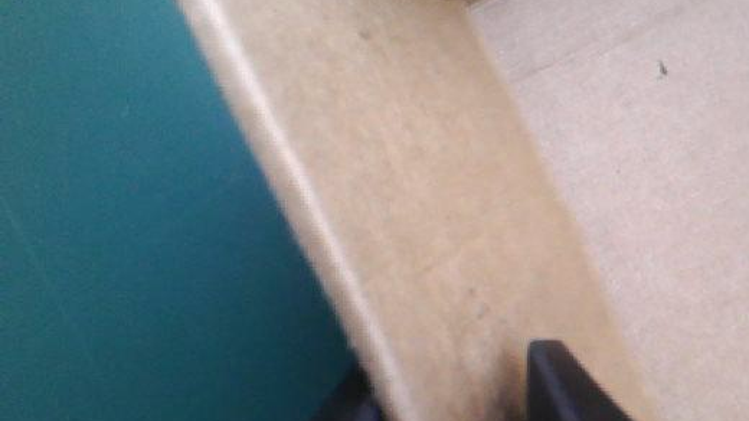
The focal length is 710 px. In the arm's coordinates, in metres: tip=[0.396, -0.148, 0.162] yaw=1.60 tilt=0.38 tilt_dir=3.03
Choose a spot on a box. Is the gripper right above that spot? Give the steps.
Box: pixel (615, 129)
Going straight down, the gripper lands at: (464, 396)
Gap right in the image ≈ 0.046 m
Gap up in the image ≈ 0.053 m
Image right, in the arm's axes = (cos(yaw), sin(yaw)) = (cos(1.60), sin(1.60)) = (-0.029, 1.000)
Image up, in the arm's axes = (-sin(yaw), cos(yaw)) = (-1.000, -0.029)
Move = gap right × image right + gap up × image up = 0.046 × (-0.029, 1.000) + 0.053 × (-1.000, -0.029) = (-0.054, 0.044) m
New position = tip + move = (0.396, -0.148) + (-0.054, 0.044) = (0.342, -0.104) m
Distance to move = √((-0.054)² + 0.044²) = 0.070 m
Lined up (within 0.02 m)? 0.070 ≥ 0.02, so no
